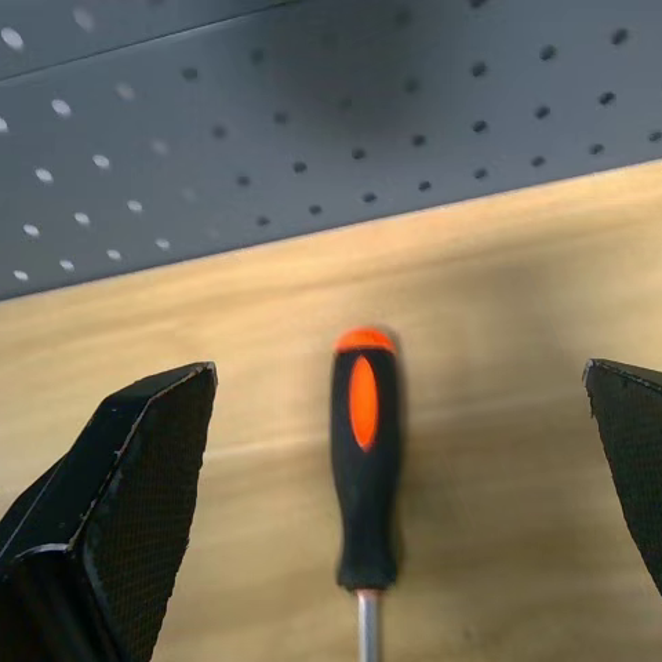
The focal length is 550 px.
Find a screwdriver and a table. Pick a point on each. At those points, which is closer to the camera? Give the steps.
Screwdriver: at (366, 464), depth ≈ 18.7 cm
Table: at (531, 345), depth ≈ 21.3 cm
Compare the depths: 18.7 < 21.3
Closer: screwdriver
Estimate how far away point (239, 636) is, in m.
0.182
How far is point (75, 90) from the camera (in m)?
0.197
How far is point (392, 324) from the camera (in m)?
0.231
